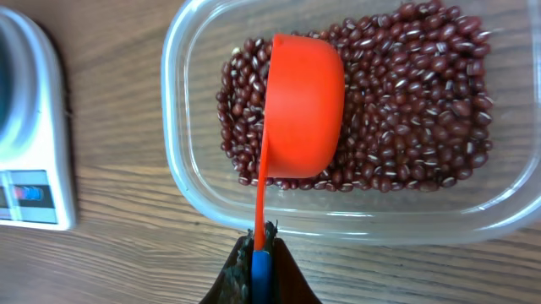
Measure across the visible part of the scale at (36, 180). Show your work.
Actual size ≈ 20.1 cm
Edges: (37, 25), (37, 228)
Size in the image = 228 − 25 = 203 px
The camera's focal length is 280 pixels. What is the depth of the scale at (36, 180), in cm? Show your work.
Depth = focal length × actual size ÷ size in the image = 280 × 20.1 ÷ 203 = 27.7 cm
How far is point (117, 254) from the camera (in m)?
0.259
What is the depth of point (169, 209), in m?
0.233
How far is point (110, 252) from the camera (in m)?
0.262
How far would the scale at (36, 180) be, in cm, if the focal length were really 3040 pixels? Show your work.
Depth = focal length × actual size ÷ size in the image = 3040 × 20.1 ÷ 203 = 301.0 cm
